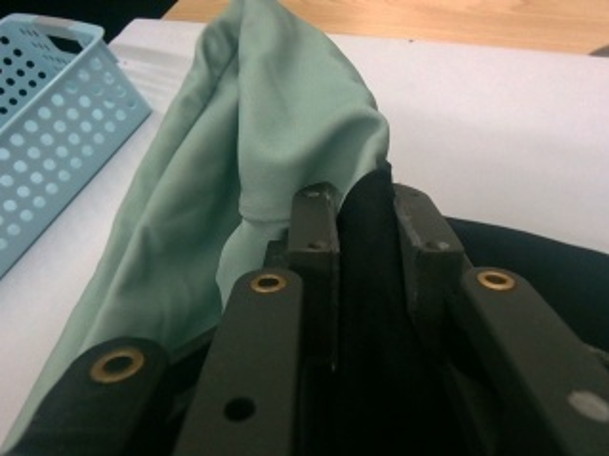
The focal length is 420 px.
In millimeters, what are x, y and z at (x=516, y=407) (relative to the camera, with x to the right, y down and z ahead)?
(27, 23, 52)

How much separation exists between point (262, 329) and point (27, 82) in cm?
57.0

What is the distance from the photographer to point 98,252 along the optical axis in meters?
0.35

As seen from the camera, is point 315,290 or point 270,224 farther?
point 270,224

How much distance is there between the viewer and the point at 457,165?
0.26 metres

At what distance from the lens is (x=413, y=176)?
272mm

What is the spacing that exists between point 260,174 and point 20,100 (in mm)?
518

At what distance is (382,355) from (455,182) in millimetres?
202

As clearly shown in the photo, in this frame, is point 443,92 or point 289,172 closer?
point 289,172

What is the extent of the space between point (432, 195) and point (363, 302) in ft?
0.62

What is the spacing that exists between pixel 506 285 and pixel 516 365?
0.02 metres

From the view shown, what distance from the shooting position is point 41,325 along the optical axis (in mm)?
327

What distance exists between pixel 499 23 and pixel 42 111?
0.39 metres

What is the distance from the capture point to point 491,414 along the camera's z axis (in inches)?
2.47

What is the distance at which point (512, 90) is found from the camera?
0.28 metres

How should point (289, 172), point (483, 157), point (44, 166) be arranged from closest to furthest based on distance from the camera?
1. point (289, 172)
2. point (483, 157)
3. point (44, 166)

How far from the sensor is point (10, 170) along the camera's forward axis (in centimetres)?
34.5

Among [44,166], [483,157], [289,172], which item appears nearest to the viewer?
[289,172]

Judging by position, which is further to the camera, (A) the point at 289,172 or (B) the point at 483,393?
(A) the point at 289,172

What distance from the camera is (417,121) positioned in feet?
0.97

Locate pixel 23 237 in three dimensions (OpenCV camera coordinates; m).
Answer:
(-0.243, 0.008, 0.372)

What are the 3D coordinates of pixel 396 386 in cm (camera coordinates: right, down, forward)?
(1.8, 3.0, 7.8)

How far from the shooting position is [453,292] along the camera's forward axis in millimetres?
76
